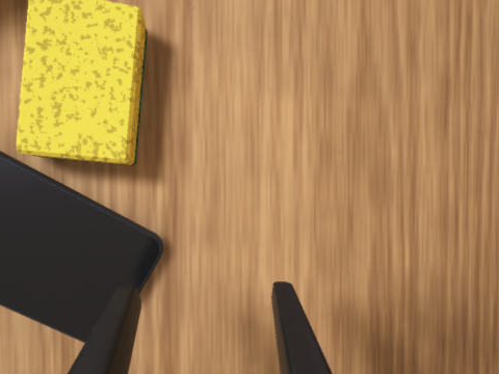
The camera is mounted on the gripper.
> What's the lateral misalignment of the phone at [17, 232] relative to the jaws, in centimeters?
left 11.2cm
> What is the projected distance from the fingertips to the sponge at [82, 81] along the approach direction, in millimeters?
98mm
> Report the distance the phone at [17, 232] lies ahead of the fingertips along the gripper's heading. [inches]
2.3in
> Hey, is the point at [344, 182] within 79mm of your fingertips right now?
no
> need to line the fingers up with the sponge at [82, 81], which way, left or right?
left
